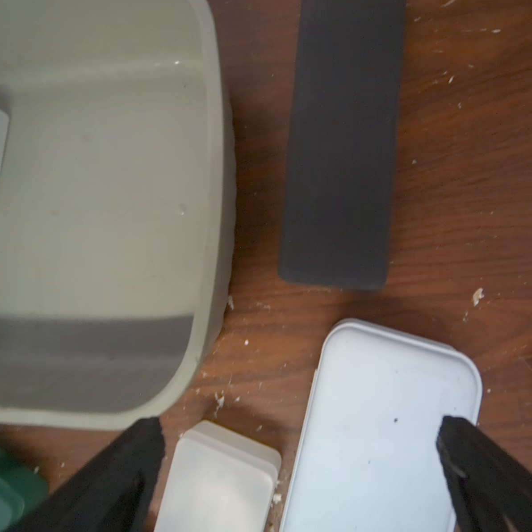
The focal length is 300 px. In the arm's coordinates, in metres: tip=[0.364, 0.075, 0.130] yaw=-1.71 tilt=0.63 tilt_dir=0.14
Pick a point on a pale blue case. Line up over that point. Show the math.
Pale blue case: at (379, 413)
Spot straight below the gripper: (313, 377)
Error right in the picture ≈ 0.038 m
Error up in the picture ≈ -0.016 m
Picture right, in the arm's axes = (cos(yaw), sin(yaw)) = (cos(-1.71), sin(-1.71)) = (-0.139, -0.990)
Picture up, in the arm's axes = (-sin(yaw), cos(yaw)) = (0.990, -0.139)
Move = error right · picture right + error up · picture up = 0.038 · (-0.139, -0.990) + (-0.016) · (0.990, -0.139) = (-0.021, -0.035) m
Target = tip + move = (0.364, 0.075) + (-0.021, -0.035) = (0.343, 0.040) m
Distance to move = √((-0.021)² + (-0.035)²) = 0.041 m
Lined up already (within 0.02 m)? 0.041 ≥ 0.02, so no
